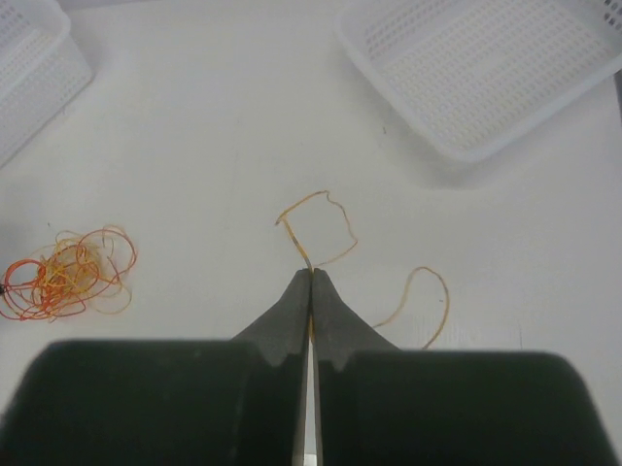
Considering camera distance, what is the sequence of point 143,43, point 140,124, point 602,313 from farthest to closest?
point 143,43 > point 140,124 > point 602,313

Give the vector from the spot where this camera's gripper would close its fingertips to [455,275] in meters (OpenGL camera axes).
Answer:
(0.176, -0.028, -0.311)

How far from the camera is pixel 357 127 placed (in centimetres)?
54.3

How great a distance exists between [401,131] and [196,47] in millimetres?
384

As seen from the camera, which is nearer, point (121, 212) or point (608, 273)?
point (608, 273)

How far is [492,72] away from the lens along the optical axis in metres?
0.524

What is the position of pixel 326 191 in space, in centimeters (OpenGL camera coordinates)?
(1.9, 6.4, -52.2)

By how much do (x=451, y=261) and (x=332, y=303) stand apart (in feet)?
1.298

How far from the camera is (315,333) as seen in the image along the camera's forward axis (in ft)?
0.291

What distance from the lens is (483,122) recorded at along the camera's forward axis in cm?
50.5

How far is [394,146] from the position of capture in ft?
1.722

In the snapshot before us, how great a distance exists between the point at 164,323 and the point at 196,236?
0.126m

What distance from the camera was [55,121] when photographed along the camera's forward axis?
25.45 inches

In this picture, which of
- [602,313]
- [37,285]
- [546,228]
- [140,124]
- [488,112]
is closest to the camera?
[602,313]

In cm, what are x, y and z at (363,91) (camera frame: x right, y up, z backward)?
(7.6, 21.6, -55.8)

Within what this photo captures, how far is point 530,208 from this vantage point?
46.9cm

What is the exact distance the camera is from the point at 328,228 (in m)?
0.505

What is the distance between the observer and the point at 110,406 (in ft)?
0.101

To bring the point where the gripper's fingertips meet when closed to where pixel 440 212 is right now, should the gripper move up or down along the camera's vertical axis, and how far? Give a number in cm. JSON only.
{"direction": "up", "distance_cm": 5.1}

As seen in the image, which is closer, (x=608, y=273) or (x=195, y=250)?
(x=608, y=273)

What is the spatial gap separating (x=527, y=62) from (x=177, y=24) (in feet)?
1.873

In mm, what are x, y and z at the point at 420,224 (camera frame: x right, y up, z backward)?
(139, 17, -486)

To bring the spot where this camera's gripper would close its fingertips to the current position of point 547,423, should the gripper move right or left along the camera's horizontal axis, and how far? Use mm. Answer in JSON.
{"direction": "right", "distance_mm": 20}

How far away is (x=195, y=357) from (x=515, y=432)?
0.089 feet

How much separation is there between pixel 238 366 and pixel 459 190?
0.503 meters

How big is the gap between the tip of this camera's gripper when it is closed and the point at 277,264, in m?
0.356
